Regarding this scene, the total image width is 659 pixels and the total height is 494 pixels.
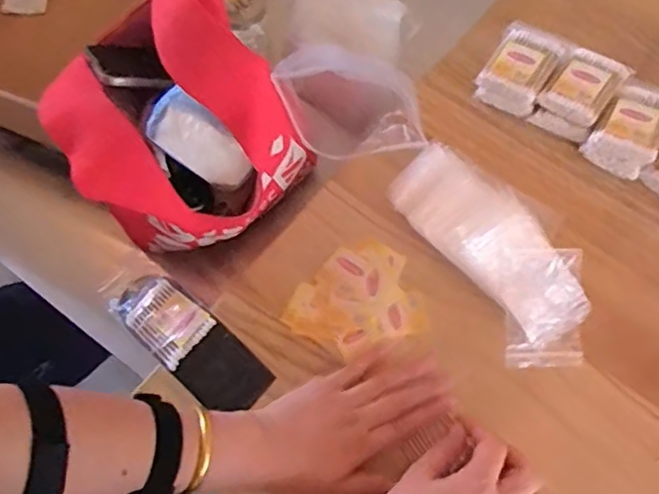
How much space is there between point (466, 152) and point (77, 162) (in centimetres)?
37.3

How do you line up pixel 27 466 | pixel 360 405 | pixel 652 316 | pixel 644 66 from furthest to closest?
pixel 644 66 → pixel 652 316 → pixel 360 405 → pixel 27 466

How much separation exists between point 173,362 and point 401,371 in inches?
8.00

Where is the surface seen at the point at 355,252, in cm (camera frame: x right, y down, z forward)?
(2.4, 0.5, 60.6)

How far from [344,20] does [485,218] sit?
276mm

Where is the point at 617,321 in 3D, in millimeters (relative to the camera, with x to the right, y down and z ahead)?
(257, 67, 589)

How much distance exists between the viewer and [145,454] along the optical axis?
41.0 cm

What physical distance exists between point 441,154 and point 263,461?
0.319m

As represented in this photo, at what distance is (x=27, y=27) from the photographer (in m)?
0.811

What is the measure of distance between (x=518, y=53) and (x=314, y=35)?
208mm

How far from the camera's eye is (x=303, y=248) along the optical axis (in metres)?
0.612

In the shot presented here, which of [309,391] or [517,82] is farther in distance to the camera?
[517,82]

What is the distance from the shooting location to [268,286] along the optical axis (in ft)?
1.971

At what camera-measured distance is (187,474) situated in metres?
0.438

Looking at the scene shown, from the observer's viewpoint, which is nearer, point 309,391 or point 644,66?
point 309,391

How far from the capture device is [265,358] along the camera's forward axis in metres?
0.571

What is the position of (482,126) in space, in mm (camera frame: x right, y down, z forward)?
(155, -122, 660)

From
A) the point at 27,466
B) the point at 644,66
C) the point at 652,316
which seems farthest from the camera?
the point at 644,66

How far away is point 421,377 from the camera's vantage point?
1.811 ft

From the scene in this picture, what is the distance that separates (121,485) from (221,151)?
0.885 feet

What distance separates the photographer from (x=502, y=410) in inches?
22.82

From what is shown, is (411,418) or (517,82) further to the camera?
(517,82)

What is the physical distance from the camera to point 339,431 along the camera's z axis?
519 mm
